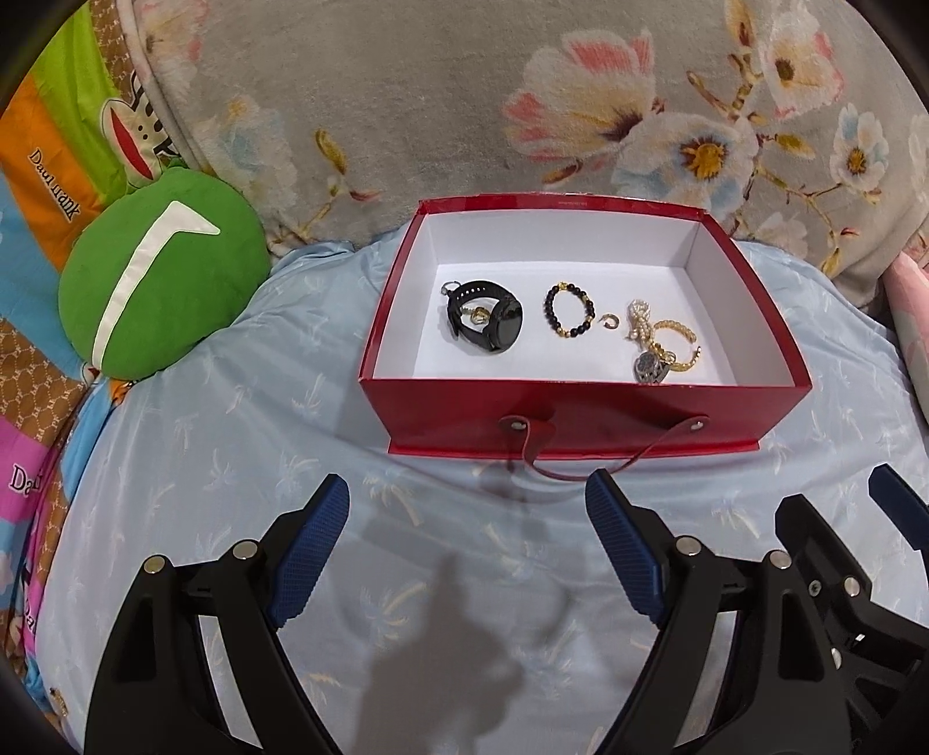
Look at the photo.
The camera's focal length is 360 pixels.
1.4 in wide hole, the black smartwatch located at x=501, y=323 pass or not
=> no
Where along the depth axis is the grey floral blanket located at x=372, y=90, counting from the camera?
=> 29.5 cm
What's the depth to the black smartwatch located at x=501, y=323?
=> 30.2 cm
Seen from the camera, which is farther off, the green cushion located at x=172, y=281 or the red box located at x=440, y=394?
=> the green cushion
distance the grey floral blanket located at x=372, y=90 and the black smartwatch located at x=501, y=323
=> 30.7 cm
